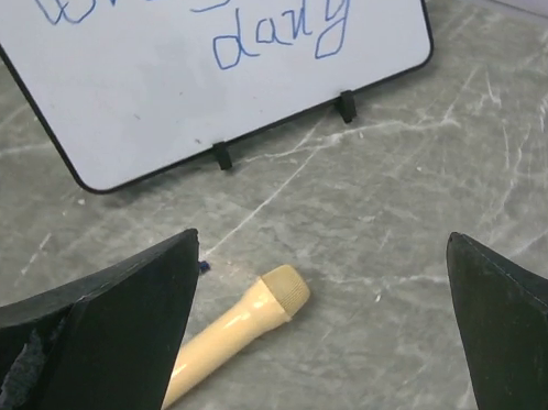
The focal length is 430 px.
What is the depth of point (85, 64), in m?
0.400
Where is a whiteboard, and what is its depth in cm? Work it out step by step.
Position in the image: (159, 42)
Endpoints: (4, 58), (427, 58)
Size in the image = 427 - 4 = 423 px
True size ≈ 42.7 cm
Distance from the camera = focal length · true size / size in the image = 430 · 42.7 / 423 = 43.4 cm
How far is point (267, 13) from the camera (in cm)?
44.2
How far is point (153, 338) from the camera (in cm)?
11.4
